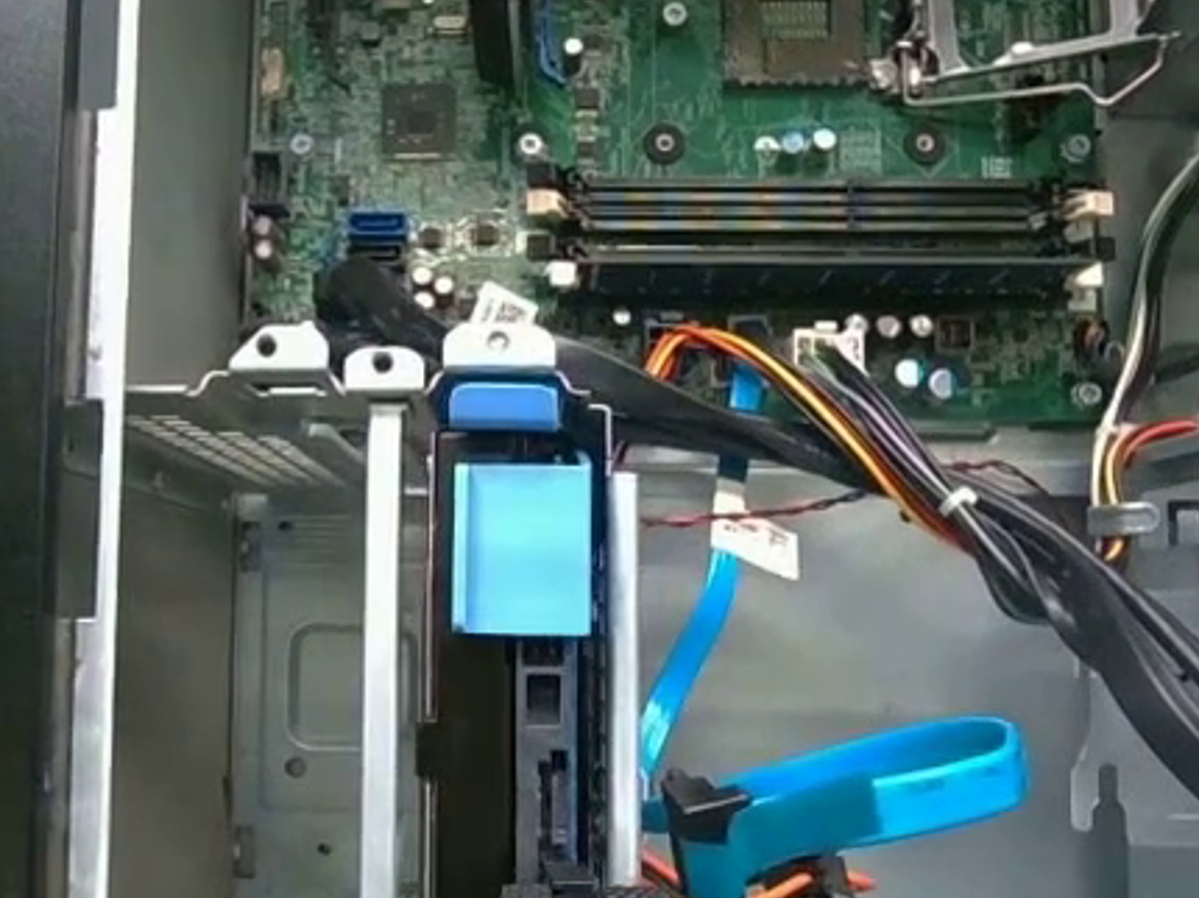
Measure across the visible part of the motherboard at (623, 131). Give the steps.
True size ≈ 24.2 cm
Edges: (255, 131), (1094, 131)
Size in the image = 1094 − 255 = 839 px
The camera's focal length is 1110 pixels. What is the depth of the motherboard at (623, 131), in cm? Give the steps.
Depth = focal length × true size ÷ size in the image = 1110 × 24.2 ÷ 839 = 32.0 cm
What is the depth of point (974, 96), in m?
0.309
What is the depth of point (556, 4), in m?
0.324
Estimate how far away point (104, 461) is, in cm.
16.2
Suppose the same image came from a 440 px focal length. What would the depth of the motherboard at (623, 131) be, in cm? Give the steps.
Depth = focal length × true size ÷ size in the image = 440 × 24.2 ÷ 839 = 12.7 cm
